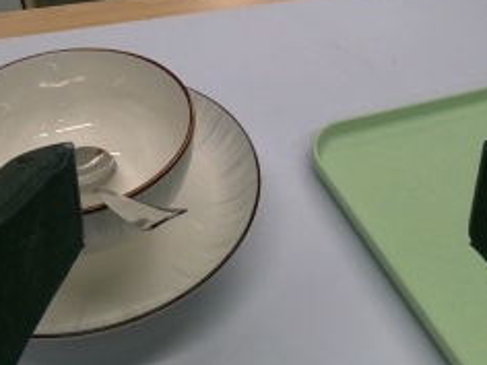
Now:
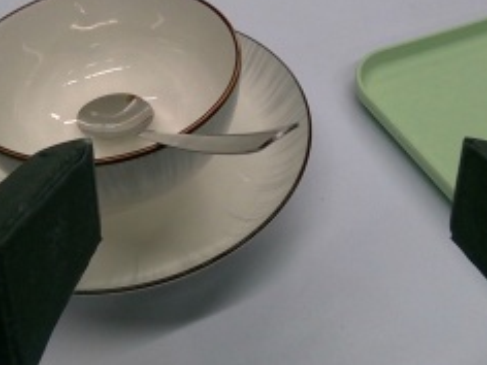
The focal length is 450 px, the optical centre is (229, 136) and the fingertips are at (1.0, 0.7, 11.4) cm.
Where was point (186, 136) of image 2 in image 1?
[127, 199]
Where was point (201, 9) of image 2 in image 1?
[164, 77]
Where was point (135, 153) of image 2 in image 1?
[85, 210]
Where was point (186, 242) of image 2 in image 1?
[130, 293]
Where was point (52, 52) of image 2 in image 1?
[26, 108]
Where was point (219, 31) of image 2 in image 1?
[178, 98]
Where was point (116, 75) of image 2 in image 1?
[85, 130]
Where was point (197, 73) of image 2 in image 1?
[158, 133]
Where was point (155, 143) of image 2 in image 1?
[101, 202]
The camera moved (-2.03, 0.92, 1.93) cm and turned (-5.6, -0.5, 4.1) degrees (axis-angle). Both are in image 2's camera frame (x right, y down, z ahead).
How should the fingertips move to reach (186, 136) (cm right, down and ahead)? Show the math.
Same point in image 1: (127, 199)
Lens distortion: small
Without the rotation = (127, 199) rotated by (5.6, 0.5, -4.1) degrees = (135, 161)
Shift in x = 135 - 186 = -51 px
Pixels from centre = 135 - 229 = -94 px
Depth = (focal length · move right - pixels from centre · move ahead) / shift = (450 · (-2.03) - (-94) · 1.93) / (-51) = (-913.5 - (-181.42)) / (-51) = -732.08 / (-51) = 14.4 cm
Right of the camera = (x - centre x) · depth / focal length = (186 - 229) · 14.4 / 450 = -1.4 cm
Down from the camera = (y - centre y) · depth / focal length = (136 - 136) · 14.4 / 450 = 0.0 cm
Offset = (right, down, depth) - fingertips = (-1.4, 0.0, 14.4) - (1.0, 0.7, 11.4) = (-2.4, -0.7, 3.0) cm
If I closed now, would that point be between the fingertips? no
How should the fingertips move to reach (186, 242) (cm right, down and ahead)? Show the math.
Same point in image 1: (130, 293)
Lens distortion: small
Without the rotation = (130, 293) rotated by (5.6, 0.5, -4.1) degrees = (146, 251)
Shift in x = 146 - 186 = -40 px
Pixels from centre = 146 - 229 = -83 px
Depth = (focal length · move right - pixels from centre · move ahead) / shift = (450 · (-2.03) - (-83) · 1.93) / (-40) = (-913.5 - (-160.19)) / (-40) = -753.31 / (-40) = 18.8 cm
Right of the camera = (x - centre x) · depth / focal length = (186 - 229) · 18.8 / 450 = -1.8 cm
Down from the camera = (y - centre y) · depth / focal length = (242 - 136) · 18.8 / 450 = 4.4 cm
Offset = (right, down, depth) - fingertips = (-1.8, 4.4, 18.8) - (1.0, 0.7, 11.4) = (-2.8, 3.7, 7.4) cm
If I closed now, would that point be between the fingertips? no
